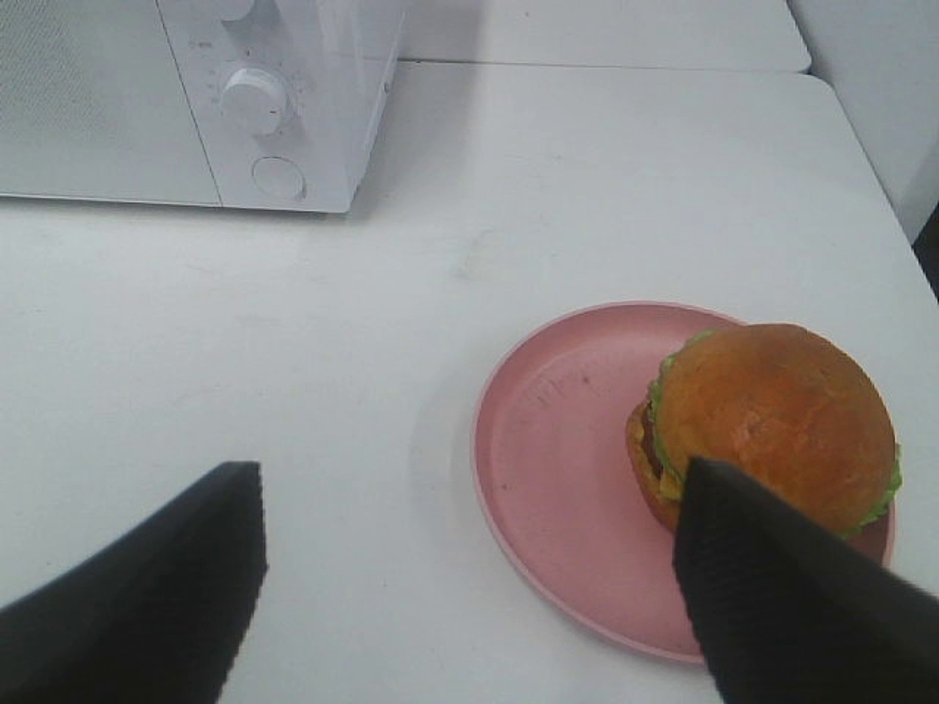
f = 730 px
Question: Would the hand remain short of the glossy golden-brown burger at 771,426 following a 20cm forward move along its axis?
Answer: No.

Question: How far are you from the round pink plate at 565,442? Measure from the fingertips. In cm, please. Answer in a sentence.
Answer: The round pink plate at 565,442 is 29.8cm away.

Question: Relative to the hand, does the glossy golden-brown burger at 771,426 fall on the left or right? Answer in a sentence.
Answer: Pretty sure it's right.

